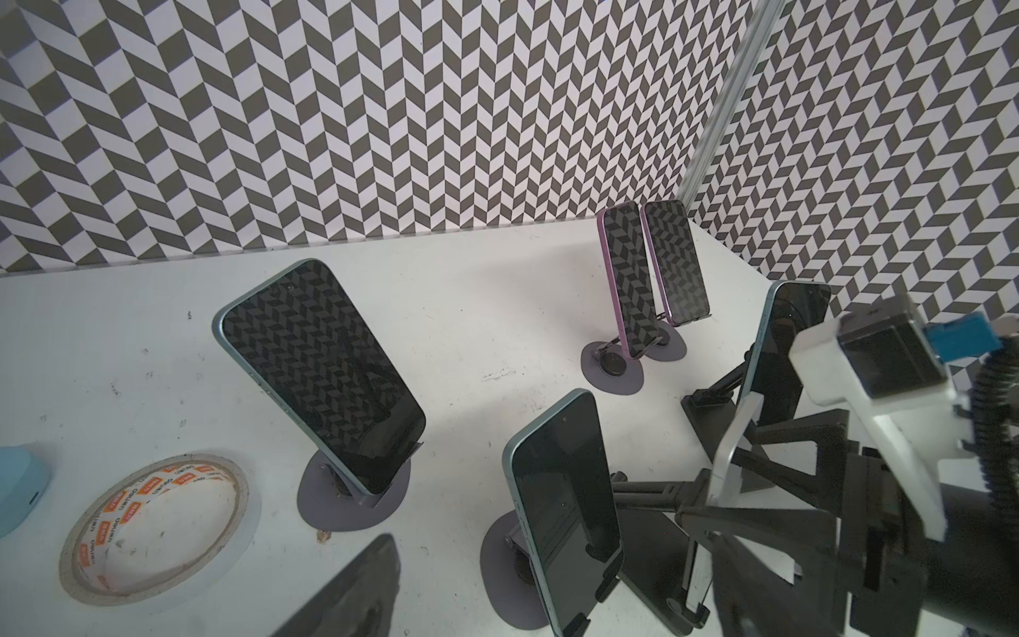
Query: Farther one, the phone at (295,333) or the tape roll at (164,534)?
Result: I'd go with the tape roll.
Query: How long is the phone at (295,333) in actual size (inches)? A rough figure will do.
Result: Roughly 6 inches.
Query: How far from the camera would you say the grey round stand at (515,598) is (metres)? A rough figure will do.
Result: Depth: 0.27 metres.
